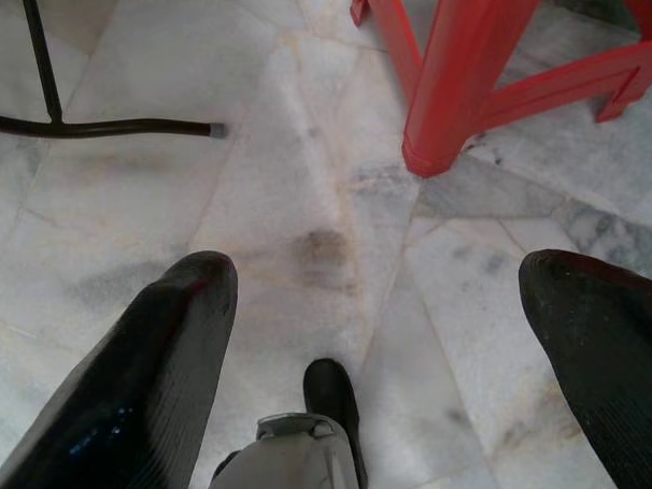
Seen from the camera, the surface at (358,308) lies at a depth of 66 cm.
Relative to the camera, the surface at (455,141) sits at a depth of 57 cm.
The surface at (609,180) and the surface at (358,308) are 43 cm apart.
